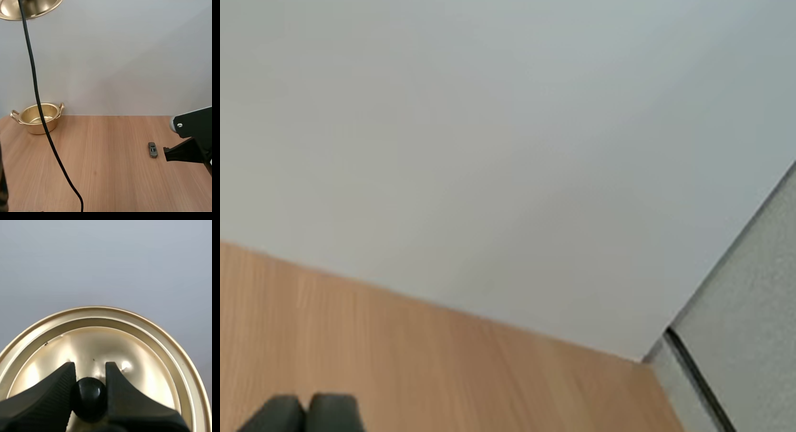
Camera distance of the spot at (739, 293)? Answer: 632 millimetres
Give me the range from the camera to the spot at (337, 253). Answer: 564 millimetres
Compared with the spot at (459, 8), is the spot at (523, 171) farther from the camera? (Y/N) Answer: Y
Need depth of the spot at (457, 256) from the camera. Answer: 590 millimetres
